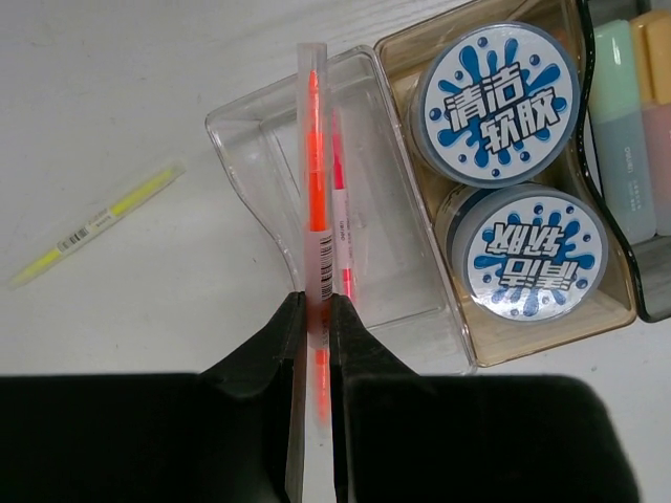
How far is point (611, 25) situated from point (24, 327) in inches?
15.82

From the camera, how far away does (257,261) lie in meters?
0.27

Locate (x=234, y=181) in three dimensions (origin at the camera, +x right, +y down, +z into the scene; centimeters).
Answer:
(-6.4, -4.6, 25.1)

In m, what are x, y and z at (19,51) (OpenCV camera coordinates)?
(-0.186, -0.120, 0.237)

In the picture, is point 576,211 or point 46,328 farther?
point 46,328

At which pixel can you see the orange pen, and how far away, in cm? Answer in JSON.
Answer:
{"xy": [314, 157], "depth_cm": 12.3}

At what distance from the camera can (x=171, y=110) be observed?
241 millimetres

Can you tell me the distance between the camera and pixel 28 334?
291mm

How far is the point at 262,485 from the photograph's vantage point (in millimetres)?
64

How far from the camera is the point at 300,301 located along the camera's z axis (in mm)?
132

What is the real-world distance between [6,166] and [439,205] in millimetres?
271

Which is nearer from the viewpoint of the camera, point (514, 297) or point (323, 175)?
point (323, 175)

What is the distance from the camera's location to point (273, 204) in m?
0.25

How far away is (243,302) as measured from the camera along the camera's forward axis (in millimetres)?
273

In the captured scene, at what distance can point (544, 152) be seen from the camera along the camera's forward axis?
16.5cm

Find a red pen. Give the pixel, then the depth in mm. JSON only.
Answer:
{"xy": [340, 199], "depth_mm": 246}

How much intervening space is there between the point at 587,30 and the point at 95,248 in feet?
0.96

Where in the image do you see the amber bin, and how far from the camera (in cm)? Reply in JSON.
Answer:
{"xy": [404, 47], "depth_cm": 16.6}

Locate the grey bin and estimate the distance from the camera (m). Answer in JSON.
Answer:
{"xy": [653, 300], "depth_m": 0.190}

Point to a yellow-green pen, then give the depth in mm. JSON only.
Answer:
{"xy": [99, 221], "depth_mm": 263}

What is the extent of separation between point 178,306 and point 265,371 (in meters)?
0.22

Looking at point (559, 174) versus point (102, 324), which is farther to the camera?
point (102, 324)
